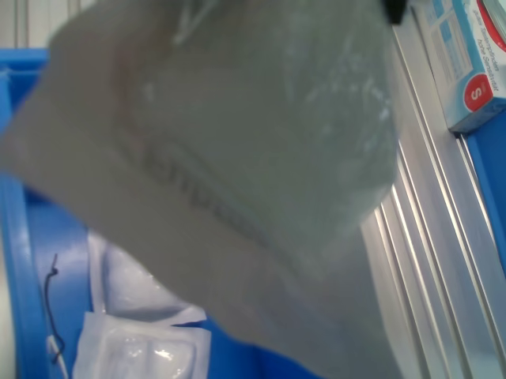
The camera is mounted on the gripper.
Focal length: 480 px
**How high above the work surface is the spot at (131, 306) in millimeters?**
25

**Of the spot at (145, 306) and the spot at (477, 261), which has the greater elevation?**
spot at (145, 306)

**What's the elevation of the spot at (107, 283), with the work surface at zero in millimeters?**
25

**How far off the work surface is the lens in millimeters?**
338

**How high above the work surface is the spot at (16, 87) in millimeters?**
112

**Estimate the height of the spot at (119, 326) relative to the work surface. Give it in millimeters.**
18

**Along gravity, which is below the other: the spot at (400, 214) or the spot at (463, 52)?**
spot at (400, 214)

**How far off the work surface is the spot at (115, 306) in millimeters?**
21

